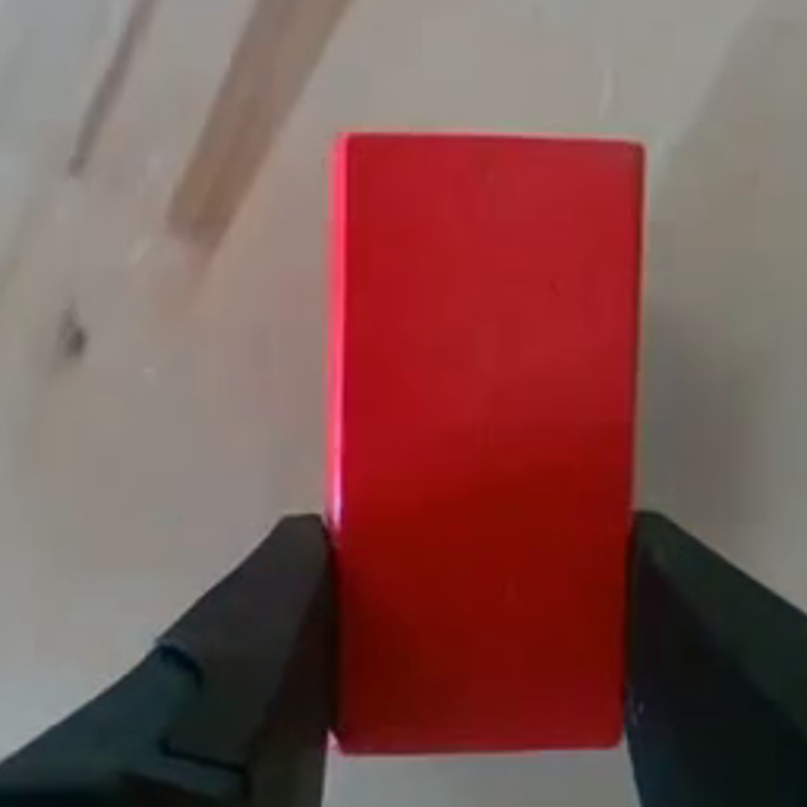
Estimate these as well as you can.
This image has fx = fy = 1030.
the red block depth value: 9 centimeters.
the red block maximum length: 6 centimeters.
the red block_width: 3 centimeters.
